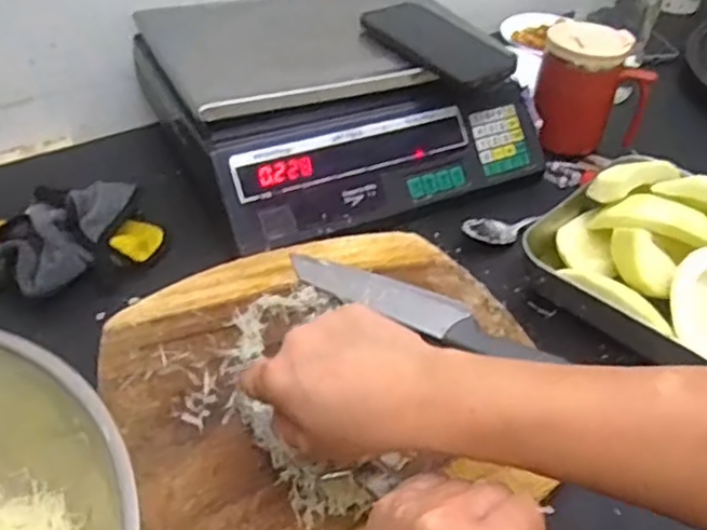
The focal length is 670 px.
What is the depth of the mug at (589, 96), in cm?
73.9
